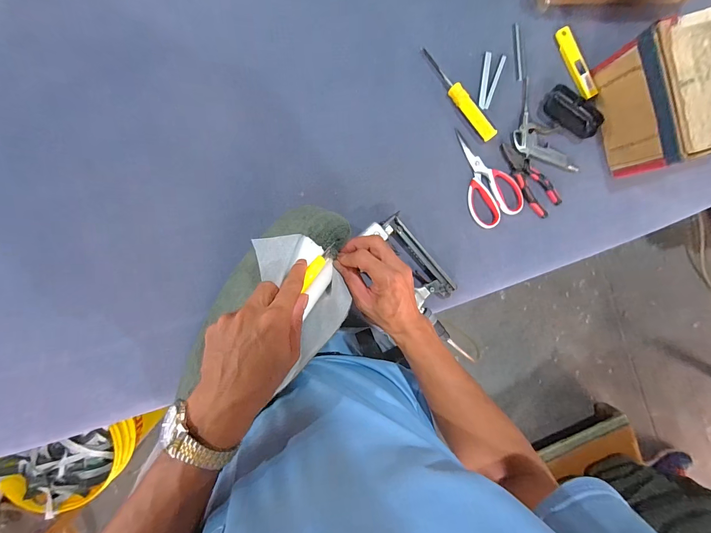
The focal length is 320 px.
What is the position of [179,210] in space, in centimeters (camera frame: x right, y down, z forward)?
(-29.8, -9.4, 53.5)

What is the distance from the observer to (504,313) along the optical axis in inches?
55.56

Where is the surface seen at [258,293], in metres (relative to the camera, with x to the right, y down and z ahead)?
(-0.092, 0.026, 0.301)

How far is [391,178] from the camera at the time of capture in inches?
22.79

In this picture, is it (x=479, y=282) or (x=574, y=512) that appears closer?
(x=574, y=512)

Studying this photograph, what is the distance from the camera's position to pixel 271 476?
265 mm

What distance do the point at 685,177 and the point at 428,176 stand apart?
21.37 inches

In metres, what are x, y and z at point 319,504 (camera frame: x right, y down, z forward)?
(-0.026, 0.172, 0.229)

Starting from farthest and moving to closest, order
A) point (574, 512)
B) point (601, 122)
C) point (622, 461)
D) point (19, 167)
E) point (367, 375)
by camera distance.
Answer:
point (622, 461) > point (601, 122) > point (19, 167) > point (367, 375) > point (574, 512)

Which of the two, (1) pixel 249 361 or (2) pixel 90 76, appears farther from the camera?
(2) pixel 90 76

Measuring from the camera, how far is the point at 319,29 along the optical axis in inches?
21.57

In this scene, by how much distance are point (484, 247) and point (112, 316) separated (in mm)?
674

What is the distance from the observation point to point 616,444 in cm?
132.0

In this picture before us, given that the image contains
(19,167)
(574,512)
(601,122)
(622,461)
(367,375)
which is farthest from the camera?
(622,461)

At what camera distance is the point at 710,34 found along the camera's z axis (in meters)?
0.488

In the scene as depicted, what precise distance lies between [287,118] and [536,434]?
1.581 meters

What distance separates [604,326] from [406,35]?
1570 mm

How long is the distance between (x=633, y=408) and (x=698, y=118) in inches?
59.57

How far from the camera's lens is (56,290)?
532mm

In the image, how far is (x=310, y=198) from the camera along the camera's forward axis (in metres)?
0.555

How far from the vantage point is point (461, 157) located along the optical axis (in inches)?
22.87

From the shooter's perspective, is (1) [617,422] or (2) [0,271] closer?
(2) [0,271]

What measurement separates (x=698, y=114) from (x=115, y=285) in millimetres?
986
